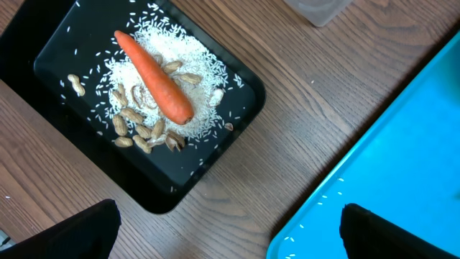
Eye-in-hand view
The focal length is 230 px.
(1) If the hand sits mid-frame, which side of it, left or right, has more room to spare because of the black tray located at (39, 60)?
Solution: Right
(2) To set a cup down as far from the black tray located at (39, 60) as possible, which side of the image should it go on, right or left?
Solution: Right
